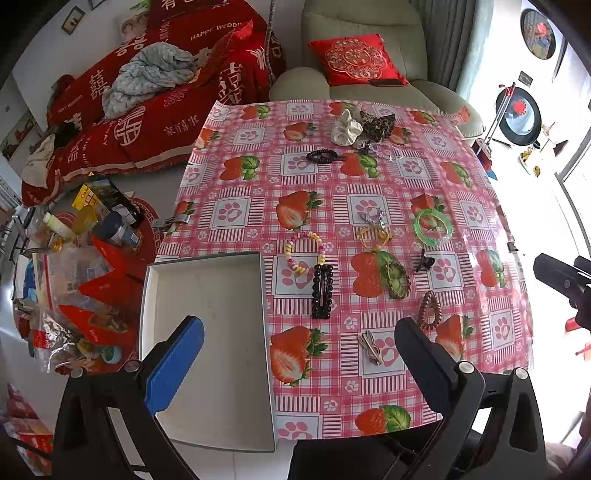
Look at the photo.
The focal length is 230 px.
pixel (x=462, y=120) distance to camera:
19.8 inches
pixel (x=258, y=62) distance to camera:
29.9 inches
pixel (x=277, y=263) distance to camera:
14.1 inches
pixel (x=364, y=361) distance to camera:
11.3 inches
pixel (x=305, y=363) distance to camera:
11.5 inches
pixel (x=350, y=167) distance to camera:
17.3 inches
